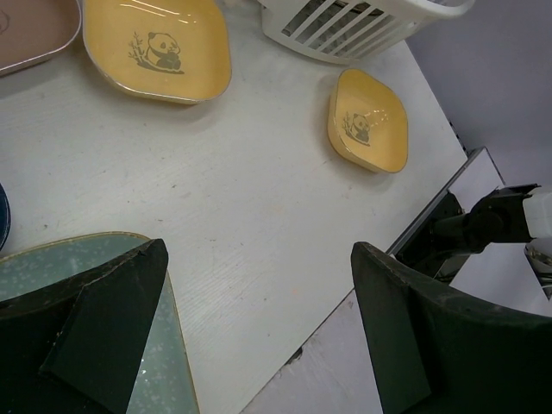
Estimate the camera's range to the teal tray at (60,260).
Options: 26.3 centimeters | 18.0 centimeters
26.3 centimeters
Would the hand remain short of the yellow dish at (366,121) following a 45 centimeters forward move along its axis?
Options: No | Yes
No
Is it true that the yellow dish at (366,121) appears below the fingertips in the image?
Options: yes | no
no
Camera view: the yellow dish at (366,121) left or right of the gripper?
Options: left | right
right
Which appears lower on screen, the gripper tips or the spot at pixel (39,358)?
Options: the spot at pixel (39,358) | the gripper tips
the spot at pixel (39,358)
